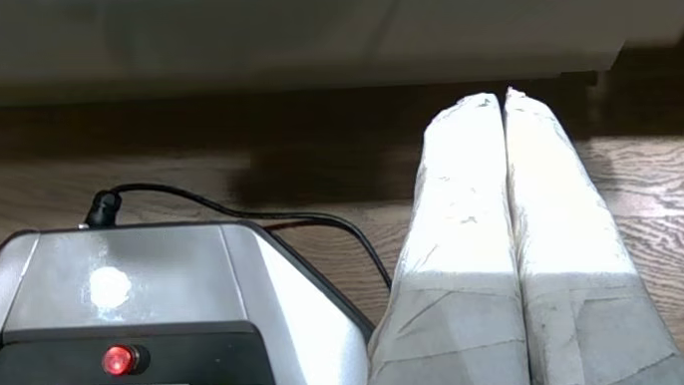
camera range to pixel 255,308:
0.616 m.
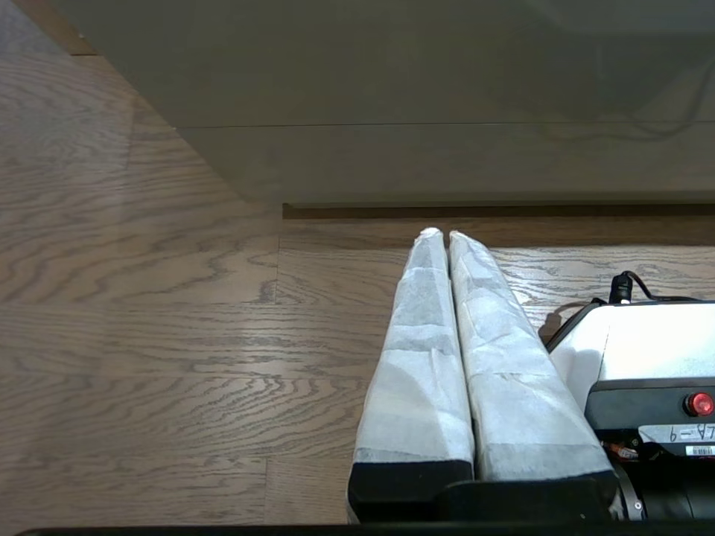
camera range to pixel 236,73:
0.514 m.
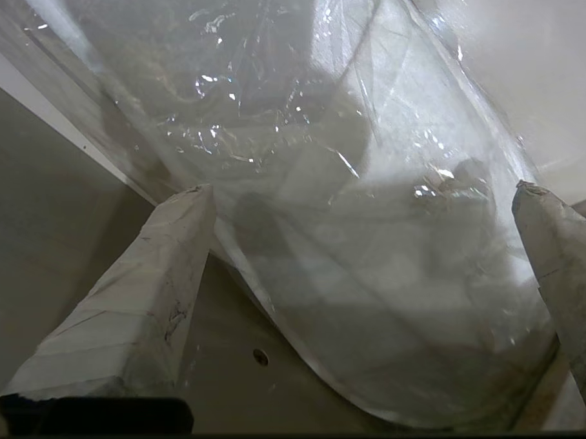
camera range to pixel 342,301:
0.160 m.
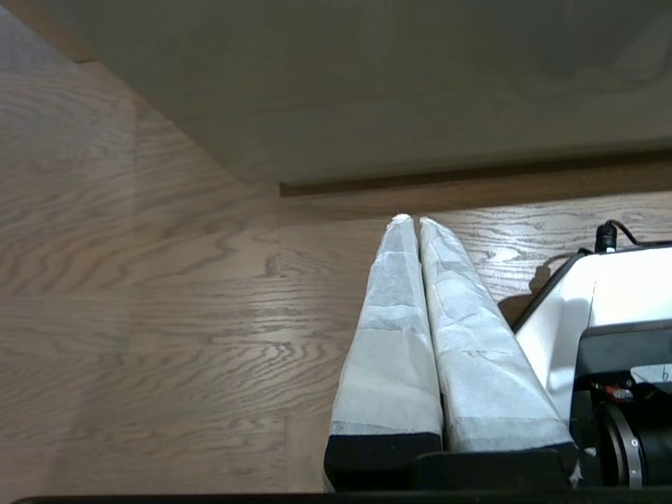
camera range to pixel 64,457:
0.928 m.
